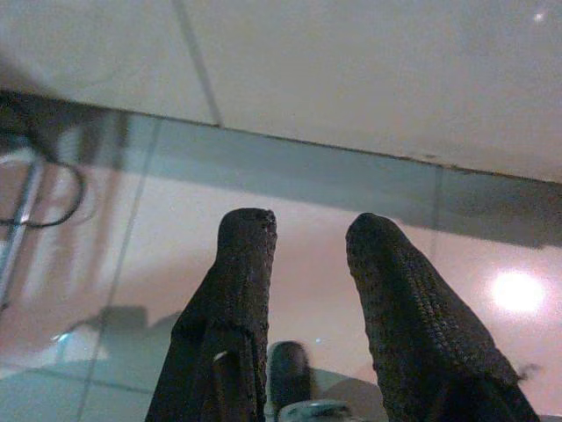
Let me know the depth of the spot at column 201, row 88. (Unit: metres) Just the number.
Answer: 0.53
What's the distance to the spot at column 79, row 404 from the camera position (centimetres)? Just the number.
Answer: 61
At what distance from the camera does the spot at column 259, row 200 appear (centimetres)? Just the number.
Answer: 69
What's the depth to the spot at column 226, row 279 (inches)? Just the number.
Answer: 3
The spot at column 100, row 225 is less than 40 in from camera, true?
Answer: yes
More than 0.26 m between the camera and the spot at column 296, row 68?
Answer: yes
